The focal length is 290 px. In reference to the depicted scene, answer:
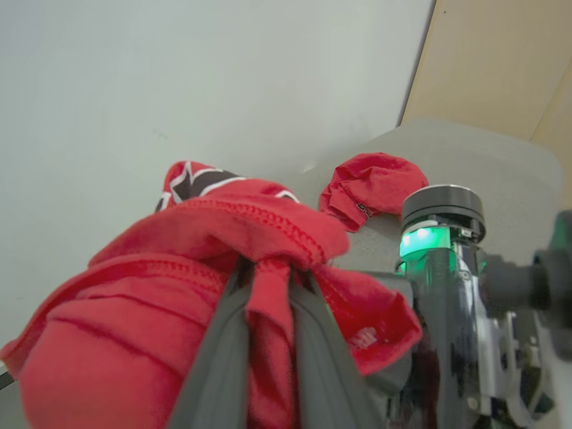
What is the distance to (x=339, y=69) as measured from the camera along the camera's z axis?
3.436ft

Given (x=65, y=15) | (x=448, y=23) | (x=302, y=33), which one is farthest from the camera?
(x=448, y=23)

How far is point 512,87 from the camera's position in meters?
1.076

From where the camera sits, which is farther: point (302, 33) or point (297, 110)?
point (297, 110)

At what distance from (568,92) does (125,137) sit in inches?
52.05

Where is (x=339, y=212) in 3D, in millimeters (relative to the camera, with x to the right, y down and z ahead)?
(96, -4, 532)

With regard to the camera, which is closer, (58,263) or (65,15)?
(65,15)

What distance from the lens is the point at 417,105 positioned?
1326 millimetres

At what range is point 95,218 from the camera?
583mm

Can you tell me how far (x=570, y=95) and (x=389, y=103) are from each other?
68.2cm

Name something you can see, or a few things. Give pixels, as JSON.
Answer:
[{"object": "fabric", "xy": [150, 310]}]

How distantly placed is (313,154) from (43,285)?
0.944m

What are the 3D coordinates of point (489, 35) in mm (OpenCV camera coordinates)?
(727, -641, 1081)

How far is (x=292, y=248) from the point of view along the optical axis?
87 millimetres

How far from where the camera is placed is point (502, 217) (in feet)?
1.910

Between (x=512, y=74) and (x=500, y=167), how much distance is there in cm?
55.0

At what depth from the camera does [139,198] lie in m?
0.647

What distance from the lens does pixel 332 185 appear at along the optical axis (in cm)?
60.7
